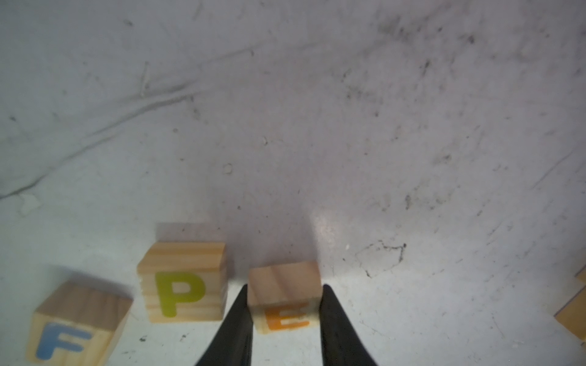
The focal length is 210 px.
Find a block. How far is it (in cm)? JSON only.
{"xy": [182, 270], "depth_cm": 7.8}
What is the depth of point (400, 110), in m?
0.08
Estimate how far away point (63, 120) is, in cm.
6.9
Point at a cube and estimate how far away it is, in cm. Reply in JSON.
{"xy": [285, 290], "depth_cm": 8.4}
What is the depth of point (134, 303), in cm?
10.1
